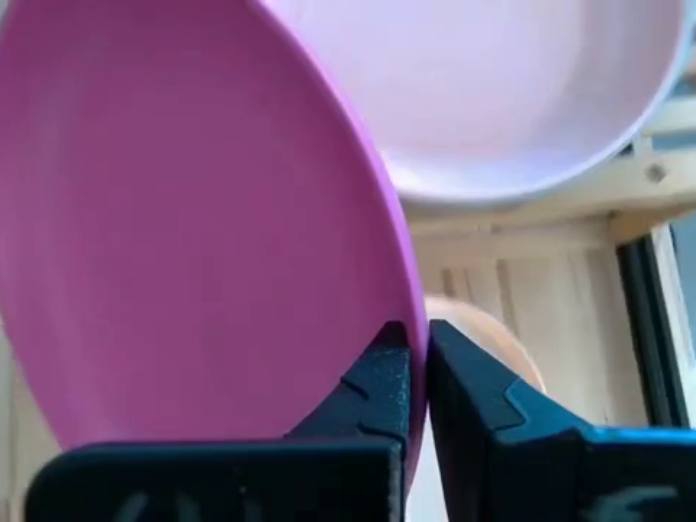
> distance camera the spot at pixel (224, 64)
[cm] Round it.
12 centimeters.
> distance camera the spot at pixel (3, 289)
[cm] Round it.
17 centimeters.
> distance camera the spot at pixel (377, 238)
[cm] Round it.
11 centimeters.
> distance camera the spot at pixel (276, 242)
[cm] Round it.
13 centimeters.
